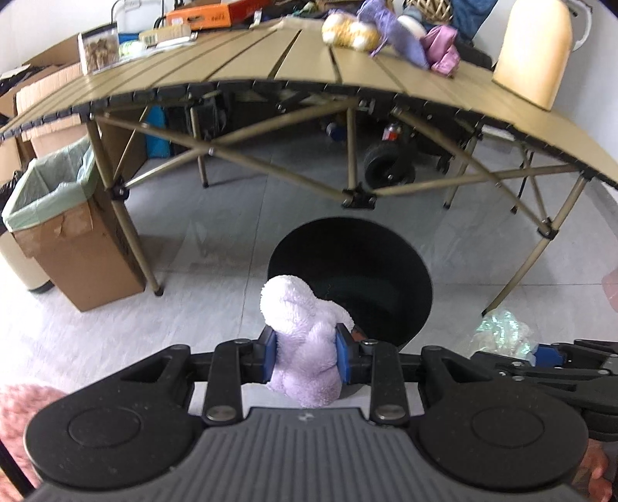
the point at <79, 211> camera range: 395 mm
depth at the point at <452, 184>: 379 mm
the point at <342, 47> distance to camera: 370 mm
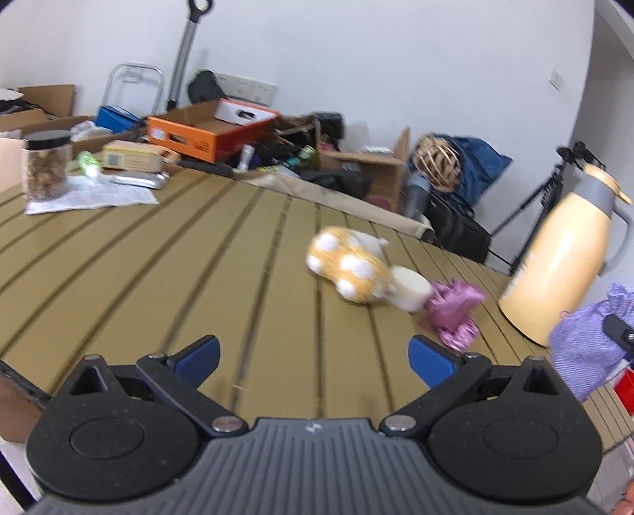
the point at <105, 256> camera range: 254 mm
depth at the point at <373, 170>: 759 mm
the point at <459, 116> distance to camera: 1024 mm
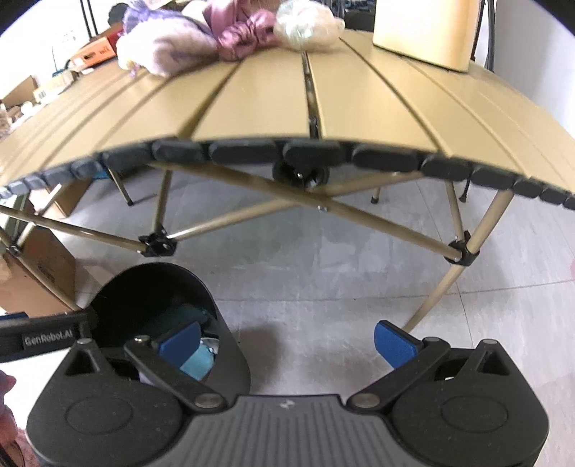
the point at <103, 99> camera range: 184 mm
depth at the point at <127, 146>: 106 mm
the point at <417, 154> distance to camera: 103 mm
